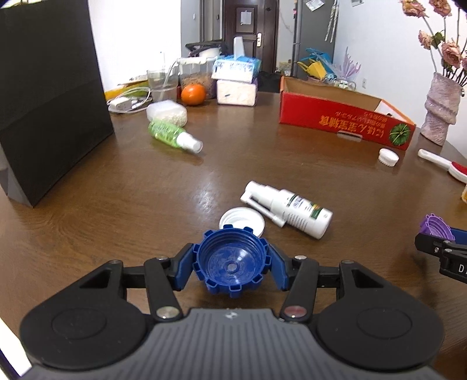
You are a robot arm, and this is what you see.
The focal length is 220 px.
What does the green bottle measure across? Around 1.3 in
From where this photo was taken, how far away is the black bag? Around 9.6 in
Q: distance between the red cardboard box at x=329, y=108 and the black bag at x=54, y=114? Around 19.9 in
